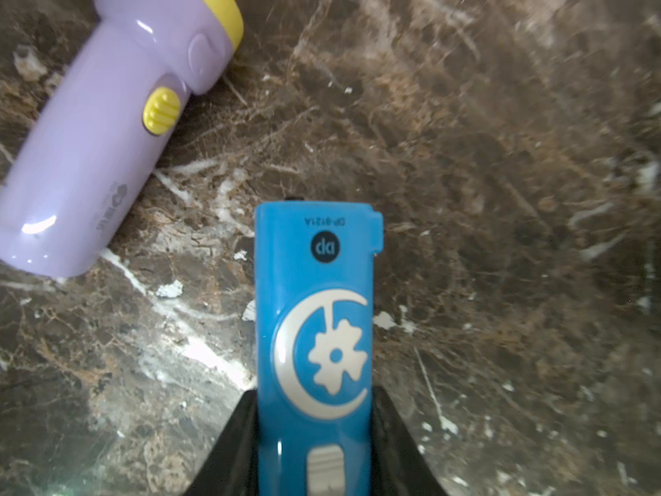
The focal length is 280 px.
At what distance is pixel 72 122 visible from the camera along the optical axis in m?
0.089

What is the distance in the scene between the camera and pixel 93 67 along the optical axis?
0.090 metres

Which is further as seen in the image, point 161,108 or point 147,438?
point 147,438

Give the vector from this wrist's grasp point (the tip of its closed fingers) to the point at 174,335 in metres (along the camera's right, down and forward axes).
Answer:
(-0.068, -0.012, 0.031)

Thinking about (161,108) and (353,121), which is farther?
(353,121)

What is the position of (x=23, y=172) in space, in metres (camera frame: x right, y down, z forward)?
(-0.106, -0.024, 0.089)

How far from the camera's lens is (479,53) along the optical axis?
0.141 meters

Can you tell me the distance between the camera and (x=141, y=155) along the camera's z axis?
0.103 meters

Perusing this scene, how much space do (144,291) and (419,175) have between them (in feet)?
0.461

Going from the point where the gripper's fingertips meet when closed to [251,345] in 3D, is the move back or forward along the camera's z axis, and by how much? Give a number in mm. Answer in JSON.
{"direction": "forward", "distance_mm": 35}

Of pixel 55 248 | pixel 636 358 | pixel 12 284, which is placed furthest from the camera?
pixel 636 358

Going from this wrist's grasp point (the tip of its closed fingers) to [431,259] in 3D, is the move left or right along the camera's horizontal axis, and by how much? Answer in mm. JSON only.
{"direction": "right", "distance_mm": 54}

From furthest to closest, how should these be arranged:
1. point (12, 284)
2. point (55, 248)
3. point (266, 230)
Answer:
1. point (12, 284)
2. point (55, 248)
3. point (266, 230)

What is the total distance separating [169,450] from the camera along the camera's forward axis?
12.6cm

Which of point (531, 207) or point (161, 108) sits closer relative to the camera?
point (161, 108)

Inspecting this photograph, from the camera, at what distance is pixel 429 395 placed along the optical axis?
13.8cm

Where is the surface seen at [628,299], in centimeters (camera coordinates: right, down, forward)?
(14.7, 2.4, 14.7)

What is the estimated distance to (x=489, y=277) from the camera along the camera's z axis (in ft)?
0.462

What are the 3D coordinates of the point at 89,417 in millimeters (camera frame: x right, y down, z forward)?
(-113, 74, 123)

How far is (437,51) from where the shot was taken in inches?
5.49

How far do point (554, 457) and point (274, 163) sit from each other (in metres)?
0.191

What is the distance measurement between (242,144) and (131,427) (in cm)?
13.4

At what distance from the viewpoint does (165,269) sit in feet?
0.415

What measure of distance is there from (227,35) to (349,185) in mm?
75

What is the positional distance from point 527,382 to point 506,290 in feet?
0.142

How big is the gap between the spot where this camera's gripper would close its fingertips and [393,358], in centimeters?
5.4

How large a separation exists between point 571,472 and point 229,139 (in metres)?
0.224
